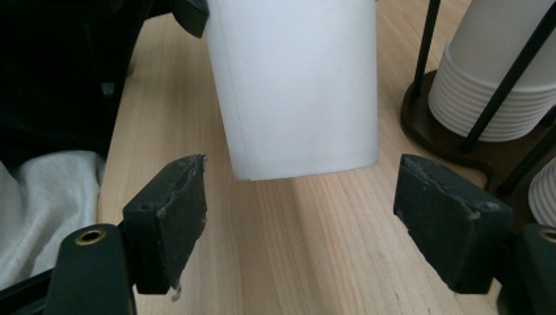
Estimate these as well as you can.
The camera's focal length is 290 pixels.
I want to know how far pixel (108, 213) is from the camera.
23.5 cm.

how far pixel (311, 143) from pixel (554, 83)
16.2 cm.

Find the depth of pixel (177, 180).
8.2 cm.

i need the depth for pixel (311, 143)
10.8 cm.

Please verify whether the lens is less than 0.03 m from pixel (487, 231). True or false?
False.

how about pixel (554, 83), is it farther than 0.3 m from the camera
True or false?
False.

